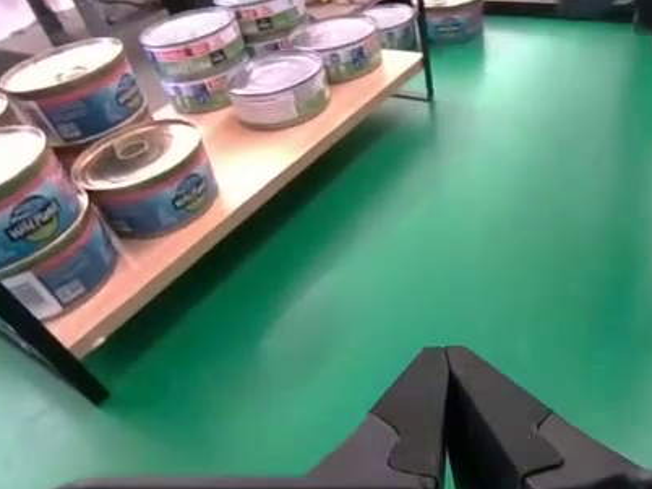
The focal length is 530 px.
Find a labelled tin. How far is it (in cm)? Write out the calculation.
Pixel: (279, 86)
Edge pixels: (233, 102), (324, 79)
Apparent span = √((324 − 233)² + (102 − 79)²) = 94 px
True span ≈ 7.5 cm
Depth = focal length × true span / apparent span = 530 × 7.5 / 94 = 42.3 cm
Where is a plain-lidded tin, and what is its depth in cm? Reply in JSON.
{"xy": [75, 88], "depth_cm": 35.3}
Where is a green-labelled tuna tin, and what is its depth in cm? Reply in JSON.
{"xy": [341, 38], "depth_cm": 46.9}
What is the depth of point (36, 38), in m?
3.730
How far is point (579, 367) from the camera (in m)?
0.277
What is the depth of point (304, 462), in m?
0.263
